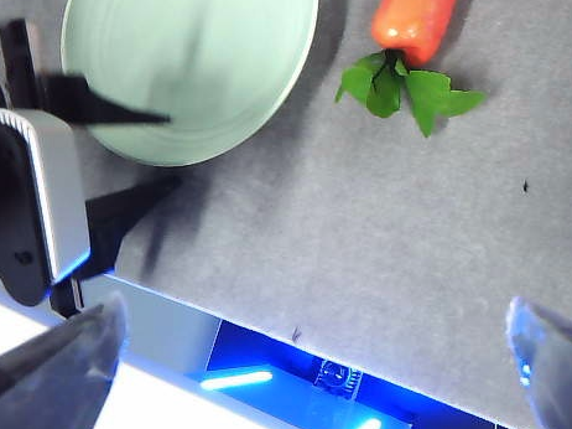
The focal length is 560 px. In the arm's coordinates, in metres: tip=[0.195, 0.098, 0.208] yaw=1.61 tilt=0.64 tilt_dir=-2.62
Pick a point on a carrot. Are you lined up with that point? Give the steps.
Carrot: at (415, 9)
Going straight down, the gripper lands at: (432, 314)
Error right in the image ≈ 0.001 m
Error up in the image ≈ 0.163 m
Image right, in the arm's axes = (cos(yaw), sin(yaw)) = (cos(1.61), sin(1.61)) = (-0.039, 0.999)
Image up, in the arm's axes = (-sin(yaw), cos(yaw)) = (-0.999, -0.039)
Move = error right × image right + error up × image up = 0.001 × (-0.039, 0.999) + 0.163 × (-0.999, -0.039) = (-0.163, -0.005) m
Target = tip + move = (0.195, 0.098) + (-0.163, -0.005) = (0.032, 0.093) m
Distance to move = √((-0.163)² + (-0.005)²) = 0.163 m
Lined up (within 0.02 m)? 0.163 ≥ 0.02, so no
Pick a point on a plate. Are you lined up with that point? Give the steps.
Plate: at (192, 9)
Going straight down, the gripper lands at: (432, 314)
Error right in the image ≈ -0.164 m
Error up in the image ≈ 0.213 m
Image right, in the arm's axes = (cos(yaw), sin(yaw)) = (cos(1.61), sin(1.61)) = (-0.039, 0.999)
Image up, in the arm's axes = (-sin(yaw), cos(yaw)) = (-0.999, -0.039)
Move = error right × image right + error up × image up = -0.164 × (-0.039, 0.999) + 0.213 × (-0.999, -0.039) = (-0.206, -0.172) m
Target = tip + move = (0.195, 0.098) + (-0.206, -0.172) = (-0.011, -0.074) m
Distance to move = √((-0.206)² + (-0.172)²) = 0.268 m
Lined up (within 0.02 m)? 0.268 ≥ 0.02, so no
